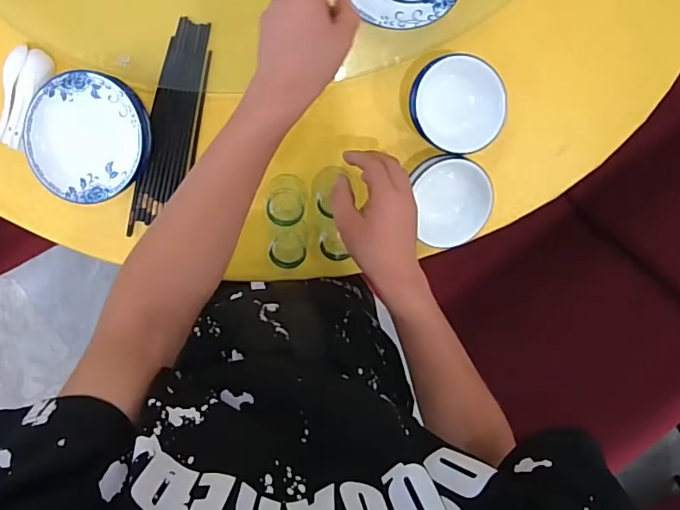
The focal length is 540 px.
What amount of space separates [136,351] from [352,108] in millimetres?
395

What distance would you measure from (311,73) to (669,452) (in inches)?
96.78

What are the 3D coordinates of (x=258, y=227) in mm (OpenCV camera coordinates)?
(-104, -34, 678)

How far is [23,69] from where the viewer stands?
0.56 metres

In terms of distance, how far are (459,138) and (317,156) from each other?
17.3cm

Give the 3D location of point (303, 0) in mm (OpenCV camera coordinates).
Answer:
(-28, -211, 408)

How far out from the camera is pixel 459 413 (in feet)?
1.56

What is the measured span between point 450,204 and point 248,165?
0.984 feet

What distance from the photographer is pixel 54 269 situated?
1509mm

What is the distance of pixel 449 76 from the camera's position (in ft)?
1.86

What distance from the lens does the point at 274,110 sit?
405mm

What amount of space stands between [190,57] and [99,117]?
13.1 cm

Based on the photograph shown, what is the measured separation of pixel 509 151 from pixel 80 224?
57.0cm

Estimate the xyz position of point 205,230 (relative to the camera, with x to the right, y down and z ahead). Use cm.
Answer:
(-10.1, -1.8, 39.5)

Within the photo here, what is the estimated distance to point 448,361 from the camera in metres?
0.50

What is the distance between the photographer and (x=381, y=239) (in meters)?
0.50

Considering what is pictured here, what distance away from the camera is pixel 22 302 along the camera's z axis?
5.052ft

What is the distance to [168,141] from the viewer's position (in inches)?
24.29
